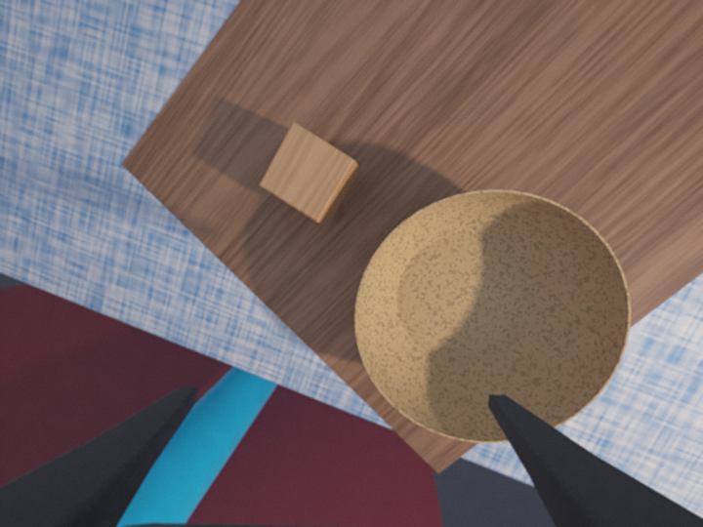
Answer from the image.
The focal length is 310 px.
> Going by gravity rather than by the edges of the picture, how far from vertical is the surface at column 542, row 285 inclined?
50°
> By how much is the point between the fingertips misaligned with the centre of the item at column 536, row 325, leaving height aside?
6.5 cm
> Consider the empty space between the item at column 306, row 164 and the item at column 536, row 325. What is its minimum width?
3.6 cm
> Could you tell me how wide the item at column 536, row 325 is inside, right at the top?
12.9 cm
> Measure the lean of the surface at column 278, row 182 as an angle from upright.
90°
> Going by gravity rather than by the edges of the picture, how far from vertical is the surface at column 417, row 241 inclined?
47°
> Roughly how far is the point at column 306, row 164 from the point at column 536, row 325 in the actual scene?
16.9 cm
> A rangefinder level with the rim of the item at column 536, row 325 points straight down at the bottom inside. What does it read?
4.5 cm
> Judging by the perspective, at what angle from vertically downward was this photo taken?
11°
